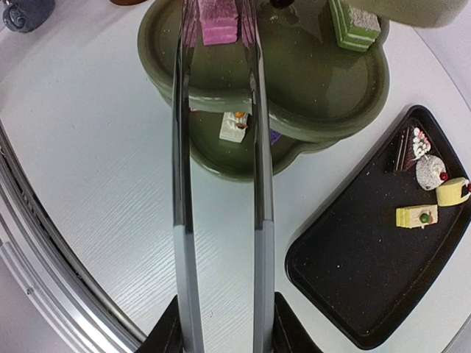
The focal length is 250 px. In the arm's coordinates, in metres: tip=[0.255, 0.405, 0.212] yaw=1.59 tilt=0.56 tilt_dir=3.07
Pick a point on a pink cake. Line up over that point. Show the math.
Pink cake: pixel (218, 14)
Spot straight below the gripper: (220, 236)
Gap right in the picture ≈ -0.002 m
Gap up in the picture ≈ 0.176 m
Picture right, in the arm's axes = (cos(yaw), sin(yaw)) = (cos(1.59), sin(1.59)) = (-0.019, 1.000)
Picture up, in the arm's axes = (-sin(yaw), cos(yaw)) = (-1.000, -0.019)
Move = gap right * picture right + gap up * picture up = -0.002 * (-0.019, 1.000) + 0.176 * (-1.000, -0.019) = (-0.176, -0.005) m
New position = tip + move = (0.255, 0.405) + (-0.176, -0.005) = (0.079, 0.400) m
Length of the move = sqrt((-0.176)^2 + (-0.005)^2) = 0.176 m
Lined up to begin with (within 0.02 m)? 0.176 >= 0.02, so no
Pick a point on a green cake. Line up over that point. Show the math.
Green cake: pixel (357, 26)
Spot straight below the gripper: (220, 236)
Gap right in the picture ≈ 0.105 m
Gap up in the picture ≈ 0.172 m
Picture right, in the arm's axes = (cos(yaw), sin(yaw)) = (cos(1.59), sin(1.59)) = (-0.019, 1.000)
Picture up, in the arm's axes = (-sin(yaw), cos(yaw)) = (-1.000, -0.019)
Move = gap right * picture right + gap up * picture up = 0.105 * (-0.019, 1.000) + 0.172 * (-1.000, -0.019) = (-0.174, 0.102) m
New position = tip + move = (0.255, 0.405) + (-0.174, 0.102) = (0.081, 0.507) m
Length of the move = sqrt((-0.174)^2 + 0.102^2) = 0.202 m
Lined up to begin with (within 0.02 m)? 0.202 >= 0.02, so no
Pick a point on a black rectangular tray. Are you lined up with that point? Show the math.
Black rectangular tray: pixel (363, 268)
Spot straight below the gripper: (220, 236)
Gap right in the picture ≈ 0.204 m
Gap up in the picture ≈ -0.063 m
Picture right, in the arm's axes = (cos(yaw), sin(yaw)) = (cos(1.59), sin(1.59)) = (-0.019, 1.000)
Picture up, in the arm's axes = (-sin(yaw), cos(yaw)) = (-1.000, -0.019)
Move = gap right * picture right + gap up * picture up = 0.204 * (-0.019, 1.000) + (-0.063) * (-1.000, -0.019) = (0.059, 0.205) m
New position = tip + move = (0.255, 0.405) + (0.059, 0.205) = (0.314, 0.610) m
Length of the move = sqrt(0.059^2 + 0.205^2) = 0.213 m
Lined up (within 0.02 m)? 0.213 >= 0.02, so no
